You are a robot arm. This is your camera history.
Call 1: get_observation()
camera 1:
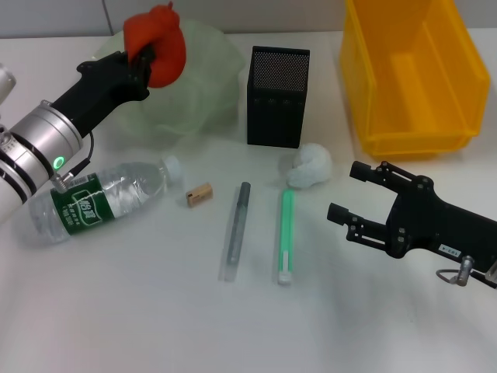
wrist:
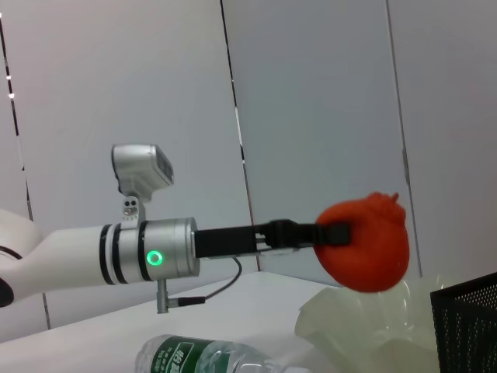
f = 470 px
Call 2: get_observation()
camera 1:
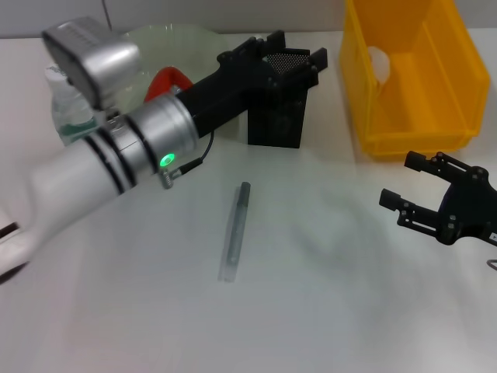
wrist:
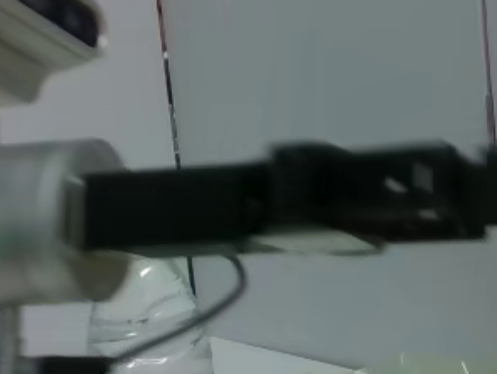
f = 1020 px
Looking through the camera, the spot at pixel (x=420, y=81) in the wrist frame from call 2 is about 714 mm away.
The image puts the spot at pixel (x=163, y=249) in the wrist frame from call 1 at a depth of 431 mm.
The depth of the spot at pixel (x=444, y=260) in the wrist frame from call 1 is 608 mm.
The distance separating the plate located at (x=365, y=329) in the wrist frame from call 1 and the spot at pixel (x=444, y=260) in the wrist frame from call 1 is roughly 150 mm.
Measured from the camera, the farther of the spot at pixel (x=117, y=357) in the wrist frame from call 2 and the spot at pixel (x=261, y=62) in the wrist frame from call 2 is the spot at pixel (x=261, y=62) in the wrist frame from call 2.
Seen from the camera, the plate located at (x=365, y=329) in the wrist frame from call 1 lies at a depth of 542 mm.
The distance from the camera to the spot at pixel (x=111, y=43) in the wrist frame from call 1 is 840 mm.
